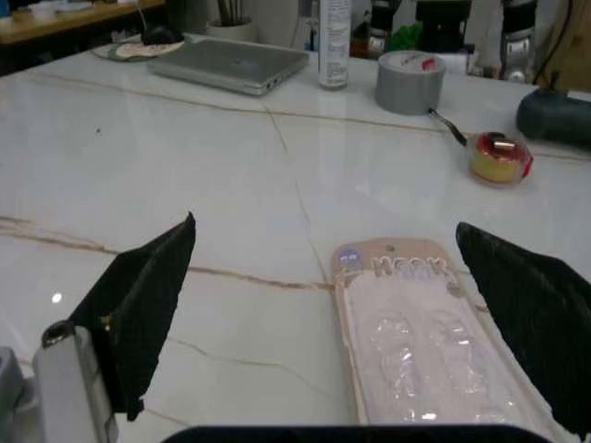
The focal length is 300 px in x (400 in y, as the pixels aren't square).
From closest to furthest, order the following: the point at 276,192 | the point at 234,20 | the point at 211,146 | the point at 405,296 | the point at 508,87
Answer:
1. the point at 405,296
2. the point at 276,192
3. the point at 211,146
4. the point at 508,87
5. the point at 234,20

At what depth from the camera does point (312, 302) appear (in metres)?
0.242

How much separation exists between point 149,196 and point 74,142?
7.95 inches

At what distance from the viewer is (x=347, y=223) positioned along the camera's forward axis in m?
0.303

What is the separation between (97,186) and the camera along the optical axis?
364 millimetres

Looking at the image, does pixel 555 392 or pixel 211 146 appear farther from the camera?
pixel 211 146

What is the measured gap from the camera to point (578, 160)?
366 millimetres

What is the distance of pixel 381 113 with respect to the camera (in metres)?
0.473

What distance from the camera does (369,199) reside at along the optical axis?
328mm

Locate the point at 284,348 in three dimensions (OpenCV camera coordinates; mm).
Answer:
(-8, 68, 216)

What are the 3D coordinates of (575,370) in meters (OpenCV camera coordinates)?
(0.067, 0.027, 0.072)

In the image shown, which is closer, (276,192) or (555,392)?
(555,392)

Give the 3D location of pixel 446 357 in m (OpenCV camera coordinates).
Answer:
(0.104, 0.070, 0.207)

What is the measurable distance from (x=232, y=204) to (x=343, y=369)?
0.609 ft

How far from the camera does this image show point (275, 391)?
19.6 centimetres

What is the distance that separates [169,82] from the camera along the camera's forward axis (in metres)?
0.610

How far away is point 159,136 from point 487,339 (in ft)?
1.448

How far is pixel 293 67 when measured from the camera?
606 mm

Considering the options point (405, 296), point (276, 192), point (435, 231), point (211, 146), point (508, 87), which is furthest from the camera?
point (508, 87)

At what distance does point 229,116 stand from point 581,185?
459 millimetres

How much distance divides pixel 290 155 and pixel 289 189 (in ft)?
0.202

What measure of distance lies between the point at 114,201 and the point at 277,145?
0.677 feet

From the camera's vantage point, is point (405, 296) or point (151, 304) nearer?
point (151, 304)
